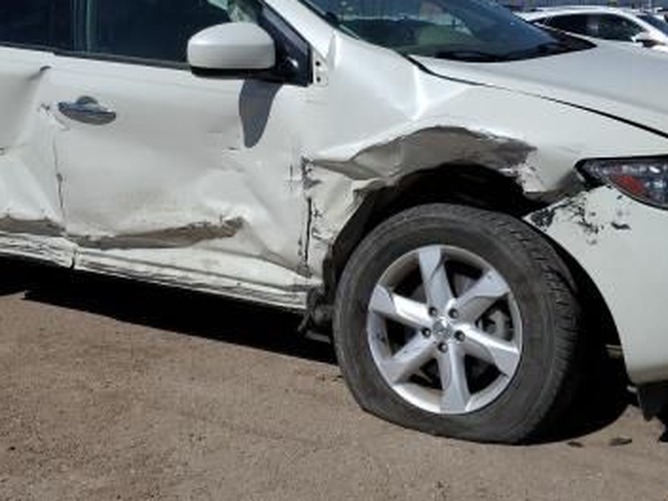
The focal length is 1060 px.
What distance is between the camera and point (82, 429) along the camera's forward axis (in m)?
3.73

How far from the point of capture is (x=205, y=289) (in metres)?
4.08

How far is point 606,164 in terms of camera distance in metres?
3.17

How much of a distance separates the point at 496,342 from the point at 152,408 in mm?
1321

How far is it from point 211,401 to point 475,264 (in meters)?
1.19

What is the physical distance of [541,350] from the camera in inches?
130

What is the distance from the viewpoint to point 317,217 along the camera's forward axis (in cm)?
371

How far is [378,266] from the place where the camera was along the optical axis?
3.55 metres

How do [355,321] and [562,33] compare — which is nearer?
[355,321]

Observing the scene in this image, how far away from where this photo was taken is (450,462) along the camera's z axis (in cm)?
340

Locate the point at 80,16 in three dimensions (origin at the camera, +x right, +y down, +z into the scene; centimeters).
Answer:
(-105, -97, 434)

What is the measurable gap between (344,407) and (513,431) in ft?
2.33

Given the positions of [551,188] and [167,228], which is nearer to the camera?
[551,188]

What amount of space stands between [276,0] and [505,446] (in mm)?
1768

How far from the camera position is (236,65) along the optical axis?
11.9 feet

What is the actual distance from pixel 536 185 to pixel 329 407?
1.19m

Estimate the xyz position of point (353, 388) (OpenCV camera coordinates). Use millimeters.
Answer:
(70, 481, 3727)

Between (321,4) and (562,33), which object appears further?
(562,33)

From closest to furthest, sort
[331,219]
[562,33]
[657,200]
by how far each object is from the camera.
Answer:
[657,200]
[331,219]
[562,33]

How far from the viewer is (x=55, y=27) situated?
441cm

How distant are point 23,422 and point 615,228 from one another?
2.16 metres

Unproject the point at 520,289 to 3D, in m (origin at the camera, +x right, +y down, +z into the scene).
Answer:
(0.58, 0.12, 3.29)

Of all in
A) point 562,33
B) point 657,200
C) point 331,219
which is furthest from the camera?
point 562,33
